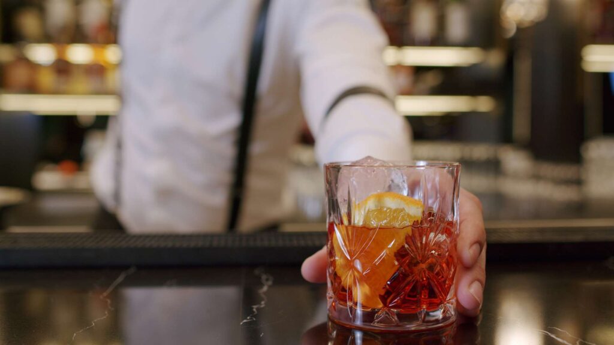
How long is the orange slice garnish please? Round it. Tell me briefly.

Roughly 7 centimetres.

What is the distance between the orange slice garnish near (374, 244) and the large ice cube near (367, 181), measured point to point? Round it. Tell me briefly.

4 centimetres or so.

Guess how far the large ice cube near (367, 181) is from the lens. Round it. Tell me briefly.

Looks like 58 centimetres.

